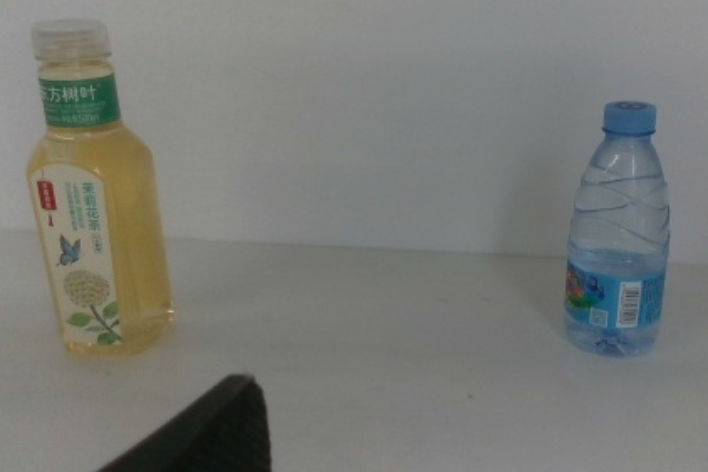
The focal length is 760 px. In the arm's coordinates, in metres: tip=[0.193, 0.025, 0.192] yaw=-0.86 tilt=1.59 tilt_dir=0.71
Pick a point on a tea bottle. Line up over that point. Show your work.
Tea bottle: pixel (89, 207)
Where the gripper would land: below the picture
Offset right in the picture ≈ -0.221 m
Offset up in the picture ≈ 0.323 m
Picture right, in the arm's axes = (cos(yaw), sin(yaw)) = (cos(-0.86), sin(-0.86)) = (0.652, -0.758)
Picture up, in the arm's axes = (-sin(yaw), cos(yaw)) = (0.758, 0.652)
Move = offset right * picture right + offset up * picture up = -0.221 * (0.652, -0.758) + 0.323 * (0.758, 0.652) = (0.101, 0.378) m
Target = tip + move = (0.193, 0.025) + (0.101, 0.378) = (0.294, 0.403) m
Distance to move = sqrt(0.101^2 + 0.378^2) = 0.391 m
Lined up before moving (within 0.02 m)? 0.391 >= 0.02, so no
